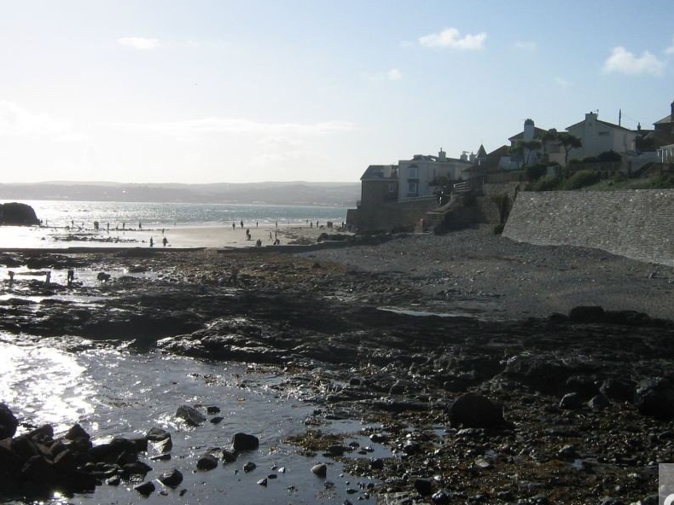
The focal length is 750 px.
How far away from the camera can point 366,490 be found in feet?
33.0

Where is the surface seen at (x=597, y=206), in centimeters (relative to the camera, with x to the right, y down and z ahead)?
(1412, -247, 4050)

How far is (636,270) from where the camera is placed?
31456 mm

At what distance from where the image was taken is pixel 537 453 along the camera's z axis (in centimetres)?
1120

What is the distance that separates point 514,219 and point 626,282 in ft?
72.2

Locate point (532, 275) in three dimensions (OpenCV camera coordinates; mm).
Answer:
(8334, 963, 31882)

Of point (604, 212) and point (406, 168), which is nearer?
point (604, 212)

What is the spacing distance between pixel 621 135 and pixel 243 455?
56.7 m

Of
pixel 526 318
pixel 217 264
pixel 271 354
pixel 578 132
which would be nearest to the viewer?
pixel 271 354

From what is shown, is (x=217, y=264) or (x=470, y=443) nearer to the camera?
(x=470, y=443)

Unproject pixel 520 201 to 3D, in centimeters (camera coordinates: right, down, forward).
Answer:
(1237, -341, 5042)

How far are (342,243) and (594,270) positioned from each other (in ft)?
79.4

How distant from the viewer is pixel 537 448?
1144cm

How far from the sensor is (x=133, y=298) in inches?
1037

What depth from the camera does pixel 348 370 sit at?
55.8 ft

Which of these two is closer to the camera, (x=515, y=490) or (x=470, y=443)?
(x=515, y=490)

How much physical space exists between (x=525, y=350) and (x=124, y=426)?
31.3ft

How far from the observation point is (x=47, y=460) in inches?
414

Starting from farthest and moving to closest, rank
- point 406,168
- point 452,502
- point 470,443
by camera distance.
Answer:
point 406,168, point 470,443, point 452,502

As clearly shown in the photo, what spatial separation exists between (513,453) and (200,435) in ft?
16.7

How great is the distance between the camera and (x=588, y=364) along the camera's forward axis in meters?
16.3

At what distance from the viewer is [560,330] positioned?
20.3 meters

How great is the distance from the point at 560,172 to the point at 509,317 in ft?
102
